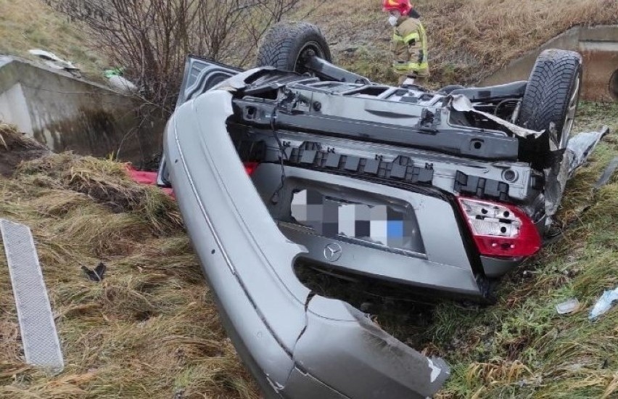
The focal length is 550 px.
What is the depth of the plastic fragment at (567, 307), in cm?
241.2
